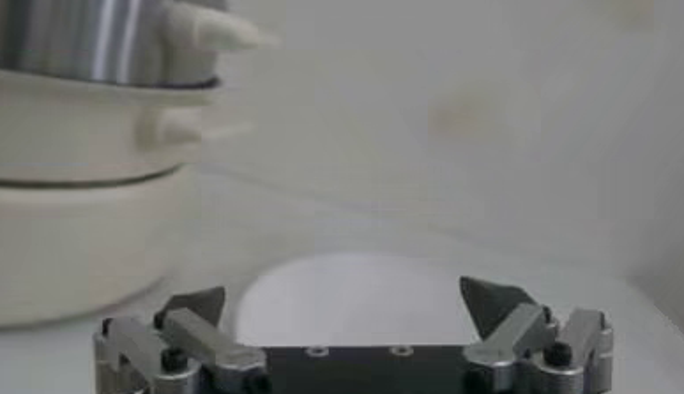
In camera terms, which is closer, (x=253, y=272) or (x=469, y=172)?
(x=253, y=272)

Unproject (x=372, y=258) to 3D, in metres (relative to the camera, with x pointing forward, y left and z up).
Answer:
(0.501, -0.025, -0.052)

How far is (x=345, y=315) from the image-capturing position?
17.11 inches

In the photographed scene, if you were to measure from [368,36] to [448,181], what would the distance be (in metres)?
0.20

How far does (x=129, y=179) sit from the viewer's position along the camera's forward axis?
1.114 ft

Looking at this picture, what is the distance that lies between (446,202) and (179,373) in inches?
23.50

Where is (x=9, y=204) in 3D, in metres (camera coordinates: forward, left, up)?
(0.288, 0.169, -0.004)

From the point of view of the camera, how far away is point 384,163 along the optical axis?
2.322ft

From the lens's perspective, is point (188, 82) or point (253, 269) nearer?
point (188, 82)

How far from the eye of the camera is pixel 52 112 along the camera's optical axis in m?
0.28

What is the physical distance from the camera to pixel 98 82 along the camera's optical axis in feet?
0.96

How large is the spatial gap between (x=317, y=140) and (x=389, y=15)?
0.17 meters

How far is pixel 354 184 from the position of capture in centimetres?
71.6

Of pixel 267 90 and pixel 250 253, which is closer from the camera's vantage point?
pixel 250 253

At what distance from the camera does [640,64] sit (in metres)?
0.67

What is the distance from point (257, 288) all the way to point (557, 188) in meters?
0.45

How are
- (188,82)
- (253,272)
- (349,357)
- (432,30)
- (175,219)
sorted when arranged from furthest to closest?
(432,30) > (253,272) > (175,219) > (188,82) > (349,357)

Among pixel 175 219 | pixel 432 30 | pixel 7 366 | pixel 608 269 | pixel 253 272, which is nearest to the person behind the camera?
pixel 7 366

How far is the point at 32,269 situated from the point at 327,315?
20.0cm

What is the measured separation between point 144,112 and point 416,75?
16.55 inches

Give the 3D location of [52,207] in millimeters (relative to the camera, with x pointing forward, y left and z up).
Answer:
(305, 155, -6)

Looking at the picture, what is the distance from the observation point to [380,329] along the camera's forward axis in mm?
438

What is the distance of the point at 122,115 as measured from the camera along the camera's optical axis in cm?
31.1
